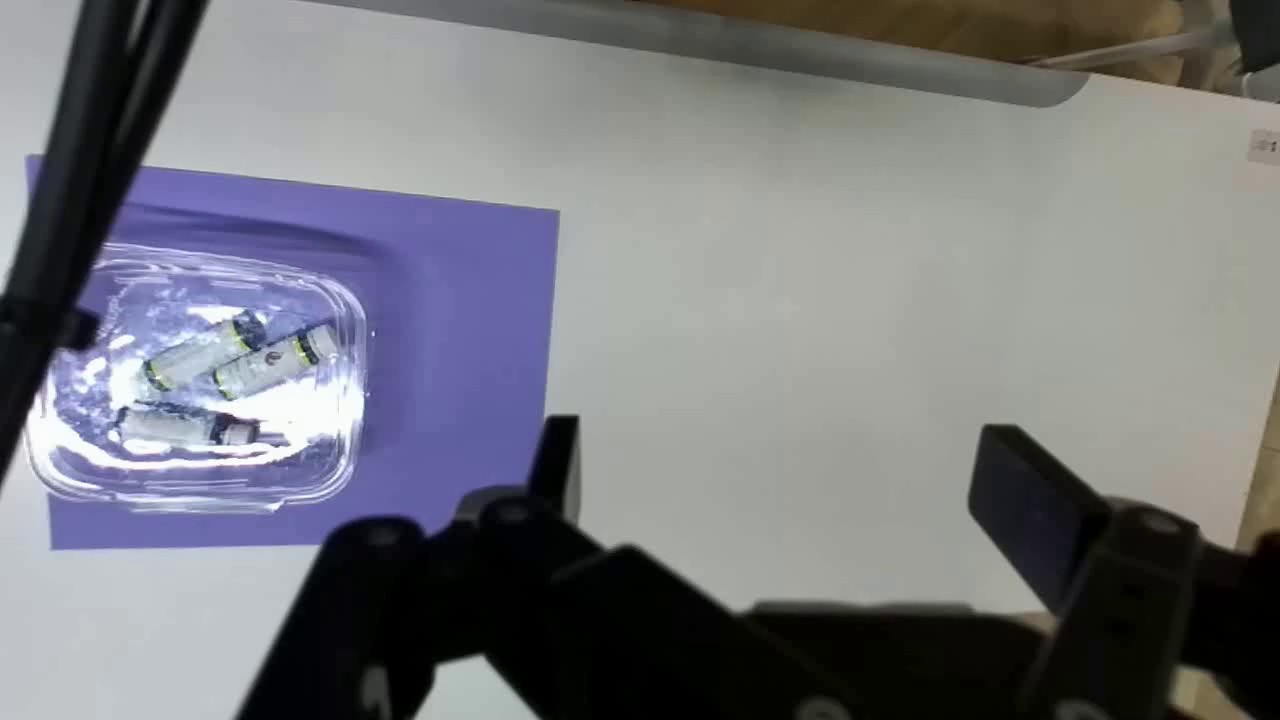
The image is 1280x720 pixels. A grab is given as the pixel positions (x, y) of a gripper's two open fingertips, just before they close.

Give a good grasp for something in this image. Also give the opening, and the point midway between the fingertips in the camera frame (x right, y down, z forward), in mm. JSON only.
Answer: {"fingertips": [[141, 343], [274, 399]], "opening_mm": 87, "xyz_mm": [-292, 6, 495]}

